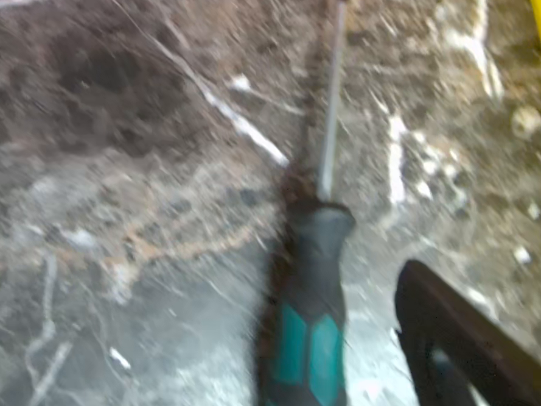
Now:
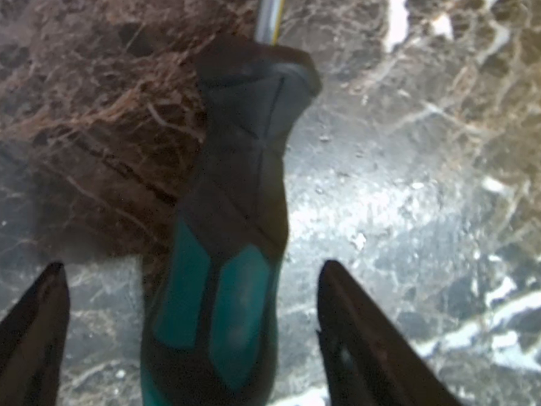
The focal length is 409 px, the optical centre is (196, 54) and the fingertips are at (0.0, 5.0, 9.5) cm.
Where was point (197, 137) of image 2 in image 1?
[286, 258]
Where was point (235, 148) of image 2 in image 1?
[313, 261]
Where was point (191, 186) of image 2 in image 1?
[286, 287]
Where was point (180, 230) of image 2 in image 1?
[285, 309]
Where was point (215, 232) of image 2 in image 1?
[307, 309]
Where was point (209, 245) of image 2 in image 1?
[304, 317]
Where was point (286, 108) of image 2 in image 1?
[340, 237]
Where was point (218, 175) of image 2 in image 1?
[304, 276]
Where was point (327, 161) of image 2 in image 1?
[365, 276]
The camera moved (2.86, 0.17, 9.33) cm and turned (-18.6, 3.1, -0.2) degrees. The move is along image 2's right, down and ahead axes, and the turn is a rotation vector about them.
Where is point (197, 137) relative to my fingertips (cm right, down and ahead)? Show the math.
In image 1: (286, 258)
Lens distortion: small
Without the rotation = (286, 258) rotated by (18.6, -3.1, 0.2) degrees = (255, 110)
Shift in x = 255 - 197 = 58 px
Pixels from centre = 255 - 196 = 59 px
Depth = (focal length * move right - pixels from centre * move ahead) / shift = (409 * 2.86 - 59 * 9.33) / 58 = (1169.74 - 550.47) / 58 = 619.27 / 58 = 10.7 cm
Right of the camera: about 0.0 cm
Down from the camera: about 2.0 cm
From the fingertips = (right, down, depth) - fingertips = (0.0, 2.0, 10.7) - (0.0, 5.0, 9.5) = (0.0, -3.0, 1.2) cm
Between the fingers? no
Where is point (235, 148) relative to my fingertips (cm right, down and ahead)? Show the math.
In image 1: (313, 261)
Lens distortion: small
Without the rotation = (313, 261) rotated by (18.6, -3.1, 0.2) degrees = (279, 112)
Shift in x = 279 - 235 = 44 px
Pixels from centre = 279 - 196 = 83 px
Depth = (focal length * move right - pixels from centre * move ahead) / shift = (409 * 2.86 - 83 * 9.33) / 44 = (1169.74 - 774.39) / 44 = 395.35 / 44 = 9.0 cm
Right of the camera: about 0.9 cm
Down from the camera: about 1.9 cm
From the fingertips = (right, down, depth) - fingertips = (0.9, 1.9, 9.0) - (0.0, 5.0, 9.5) = (0.9, -3.1, -0.5) cm
Between the fingers? no
